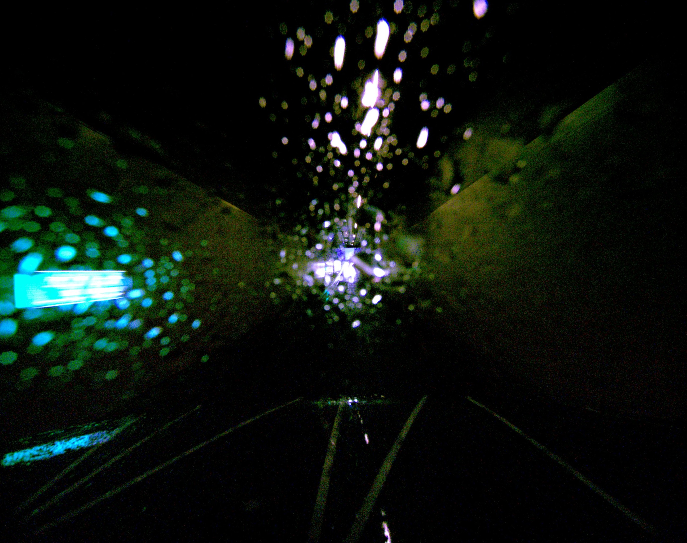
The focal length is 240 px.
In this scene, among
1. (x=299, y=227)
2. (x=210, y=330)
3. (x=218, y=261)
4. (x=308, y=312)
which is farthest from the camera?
(x=299, y=227)

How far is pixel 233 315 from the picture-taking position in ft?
17.7

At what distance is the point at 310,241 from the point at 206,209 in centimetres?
1150

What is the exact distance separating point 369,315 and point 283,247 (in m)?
4.30

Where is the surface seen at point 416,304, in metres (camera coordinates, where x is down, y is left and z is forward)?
(1.02, -2.38, 8.05)

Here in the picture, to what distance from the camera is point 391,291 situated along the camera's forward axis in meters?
13.0

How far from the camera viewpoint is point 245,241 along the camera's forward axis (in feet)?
19.8

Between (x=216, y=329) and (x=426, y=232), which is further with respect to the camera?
(x=426, y=232)

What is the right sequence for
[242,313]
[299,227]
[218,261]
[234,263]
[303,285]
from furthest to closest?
[303,285]
[299,227]
[242,313]
[234,263]
[218,261]

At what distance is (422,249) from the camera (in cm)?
727

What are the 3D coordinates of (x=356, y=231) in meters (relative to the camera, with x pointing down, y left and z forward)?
(-3.98, -1.07, 22.82)

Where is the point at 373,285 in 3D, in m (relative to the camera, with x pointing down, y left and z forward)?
(0.94, -2.42, 20.78)

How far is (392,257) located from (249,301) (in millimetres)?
8322

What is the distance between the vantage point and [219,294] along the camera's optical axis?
4.86 meters

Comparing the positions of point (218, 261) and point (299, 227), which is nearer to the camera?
point (218, 261)

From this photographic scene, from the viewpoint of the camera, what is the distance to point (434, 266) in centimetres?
629

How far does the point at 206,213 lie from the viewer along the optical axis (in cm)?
441

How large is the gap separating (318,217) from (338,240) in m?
16.3

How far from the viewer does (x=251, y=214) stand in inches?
253

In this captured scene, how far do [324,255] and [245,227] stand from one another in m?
18.4

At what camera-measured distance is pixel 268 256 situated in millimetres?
7753

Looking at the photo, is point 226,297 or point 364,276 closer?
point 226,297

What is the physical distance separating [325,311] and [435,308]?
483 centimetres
